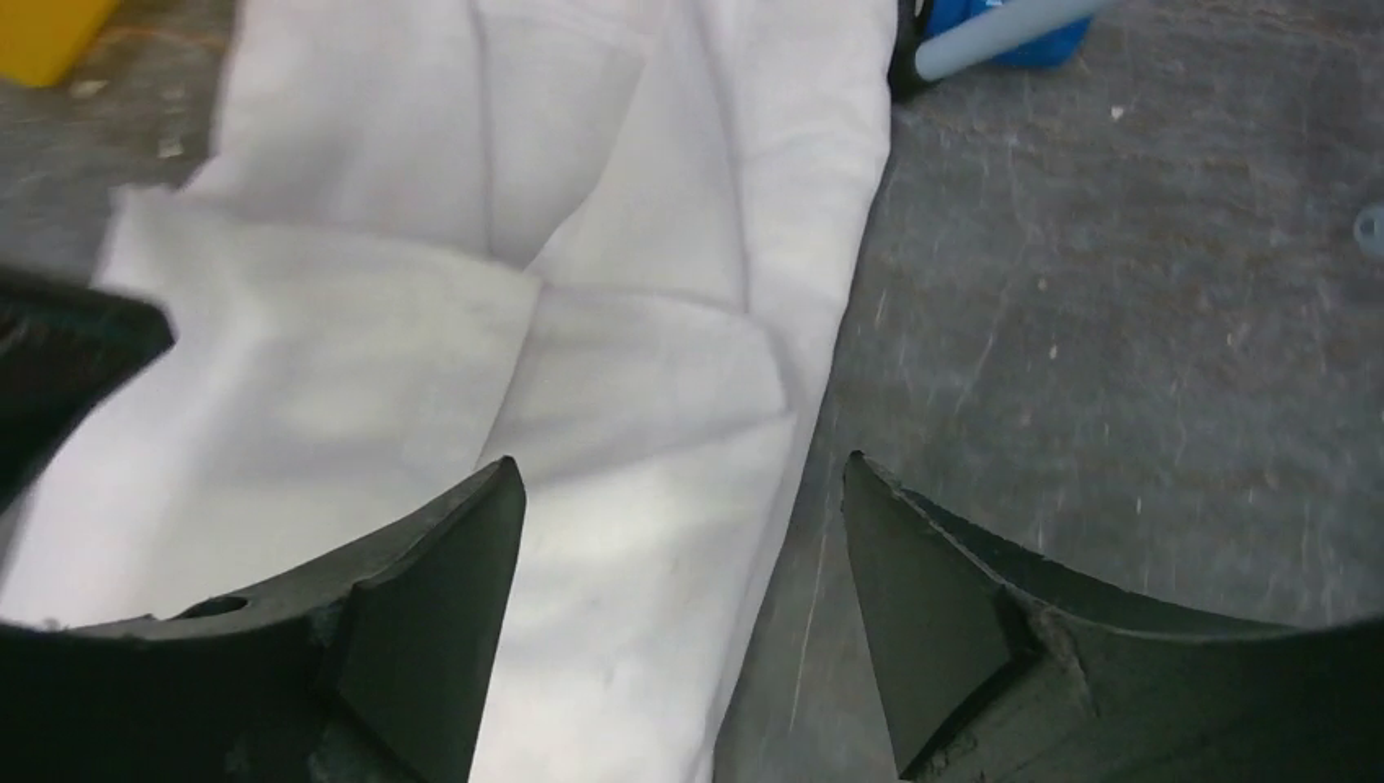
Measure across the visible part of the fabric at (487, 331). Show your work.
True size ≈ 27.1 cm
Edge pixels: (115, 220), (811, 429)
Size in pixels = √((811 - 115)² + (429 - 220)²) = 727 px
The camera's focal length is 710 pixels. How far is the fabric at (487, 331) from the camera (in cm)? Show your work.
Distance = focal length · true size / size in pixels = 710 · 27.1 / 727 = 26.5 cm
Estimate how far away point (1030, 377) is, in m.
0.260
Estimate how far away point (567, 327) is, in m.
0.242
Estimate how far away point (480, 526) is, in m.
0.118
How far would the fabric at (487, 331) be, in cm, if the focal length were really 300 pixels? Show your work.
Distance = focal length · true size / size in pixels = 300 · 27.1 / 727 = 11.2 cm
